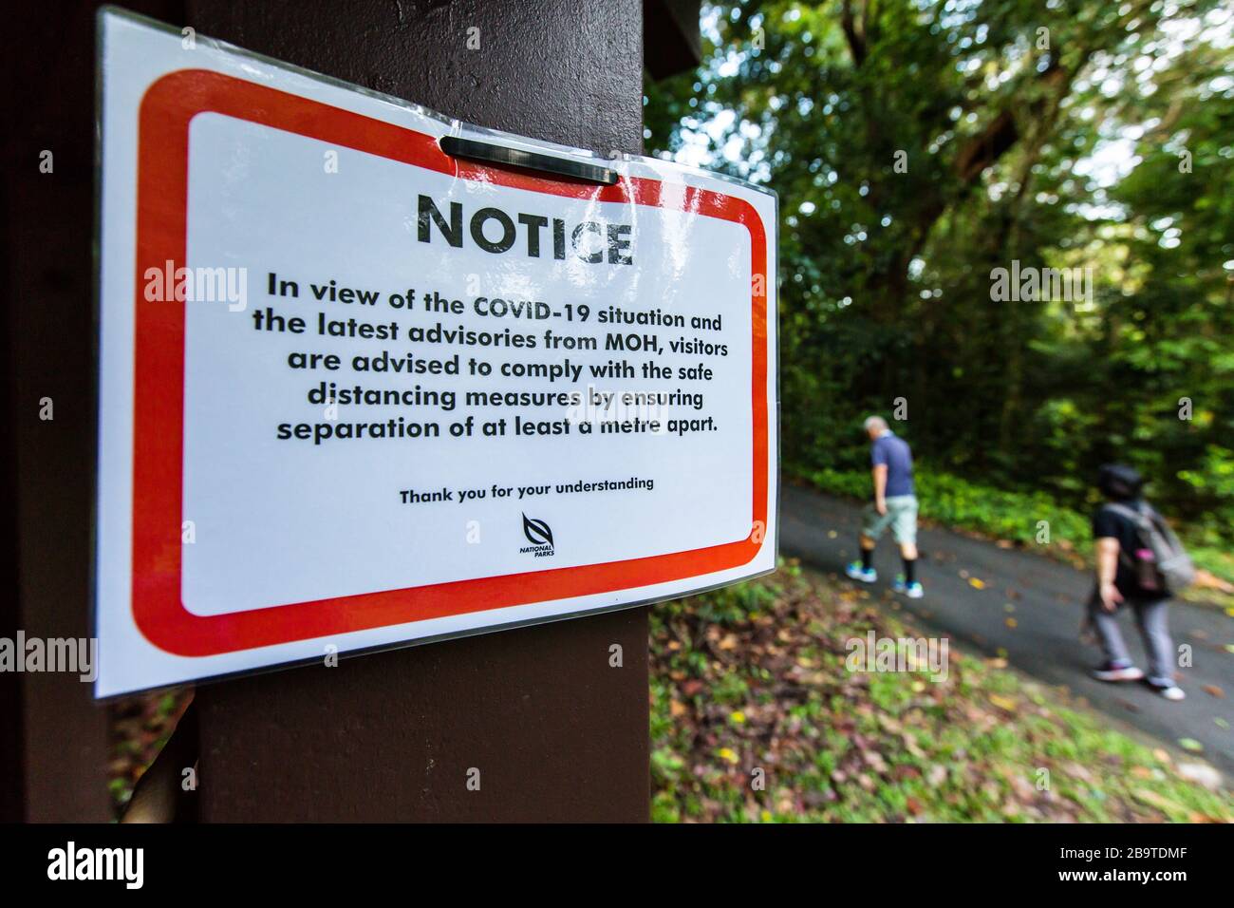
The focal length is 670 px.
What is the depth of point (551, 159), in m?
1.636
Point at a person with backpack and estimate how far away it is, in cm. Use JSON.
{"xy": [1135, 579], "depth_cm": 424.8}
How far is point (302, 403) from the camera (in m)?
1.429
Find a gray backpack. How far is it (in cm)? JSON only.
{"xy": [1155, 551], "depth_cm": 413.7}
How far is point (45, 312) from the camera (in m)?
2.312
